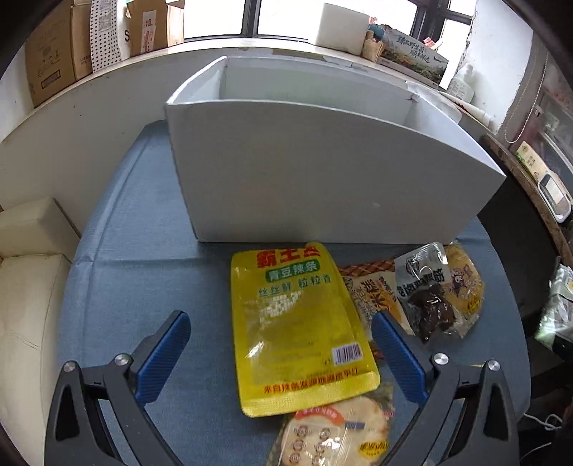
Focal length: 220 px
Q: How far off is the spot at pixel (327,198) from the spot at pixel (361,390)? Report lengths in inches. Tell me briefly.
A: About 5.1 inches, straight-line.
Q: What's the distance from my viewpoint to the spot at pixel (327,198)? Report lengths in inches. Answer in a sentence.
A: That's 5.8 inches.
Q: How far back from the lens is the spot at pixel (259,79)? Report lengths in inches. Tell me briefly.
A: Close to 8.8 inches.
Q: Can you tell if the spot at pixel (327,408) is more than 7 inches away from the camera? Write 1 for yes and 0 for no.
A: 0
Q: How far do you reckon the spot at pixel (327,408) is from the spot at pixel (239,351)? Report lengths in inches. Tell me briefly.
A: roughly 2.6 inches
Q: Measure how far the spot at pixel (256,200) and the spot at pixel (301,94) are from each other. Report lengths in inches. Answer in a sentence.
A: It comes to 8.2 inches.
